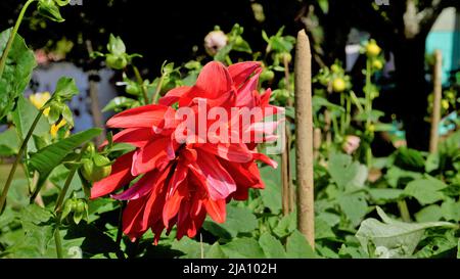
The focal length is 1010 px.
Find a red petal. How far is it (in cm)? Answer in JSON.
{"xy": [139, 117], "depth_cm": 113.6}
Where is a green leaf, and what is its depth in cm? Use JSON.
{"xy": [393, 235], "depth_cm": 126.3}
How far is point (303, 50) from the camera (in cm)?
133.1
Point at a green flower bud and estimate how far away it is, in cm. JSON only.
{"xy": [96, 168], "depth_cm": 111.6}
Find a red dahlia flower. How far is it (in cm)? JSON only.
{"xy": [191, 154], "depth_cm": 113.9}
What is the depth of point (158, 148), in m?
1.15
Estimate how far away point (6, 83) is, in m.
1.19
